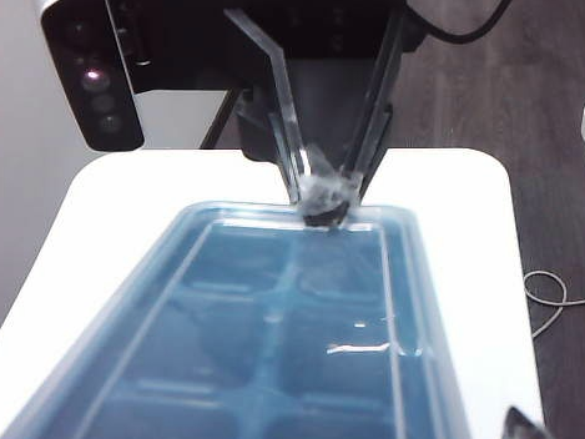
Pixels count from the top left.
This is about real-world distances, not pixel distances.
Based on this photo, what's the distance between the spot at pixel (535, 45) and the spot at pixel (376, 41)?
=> ~2025 mm
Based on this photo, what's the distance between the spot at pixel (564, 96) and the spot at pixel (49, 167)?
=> ~1495 mm
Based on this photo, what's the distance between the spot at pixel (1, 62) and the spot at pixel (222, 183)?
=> ~565 mm
